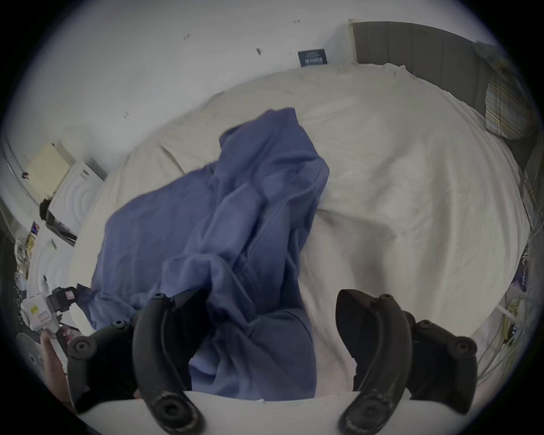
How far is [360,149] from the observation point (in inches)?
7.83

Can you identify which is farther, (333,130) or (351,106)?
(351,106)

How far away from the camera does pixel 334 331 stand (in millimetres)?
110

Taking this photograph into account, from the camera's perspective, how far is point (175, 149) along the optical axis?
0.38 m

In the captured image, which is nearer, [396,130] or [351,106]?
[396,130]

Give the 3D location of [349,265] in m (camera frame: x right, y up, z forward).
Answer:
(0.071, -0.044, 0.133)

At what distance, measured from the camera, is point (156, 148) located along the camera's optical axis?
18.36 inches

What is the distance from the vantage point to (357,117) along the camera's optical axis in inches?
9.34

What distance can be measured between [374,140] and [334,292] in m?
0.23

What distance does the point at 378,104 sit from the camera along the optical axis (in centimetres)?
24.4

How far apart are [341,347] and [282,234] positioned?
0.374ft

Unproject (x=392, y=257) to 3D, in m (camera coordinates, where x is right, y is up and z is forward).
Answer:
(0.114, -0.038, 0.122)

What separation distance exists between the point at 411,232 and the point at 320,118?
248mm

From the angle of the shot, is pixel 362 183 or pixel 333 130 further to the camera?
pixel 333 130

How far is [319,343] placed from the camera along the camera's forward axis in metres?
0.11

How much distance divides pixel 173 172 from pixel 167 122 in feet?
2.94

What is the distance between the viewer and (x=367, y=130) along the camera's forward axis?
21.4 centimetres

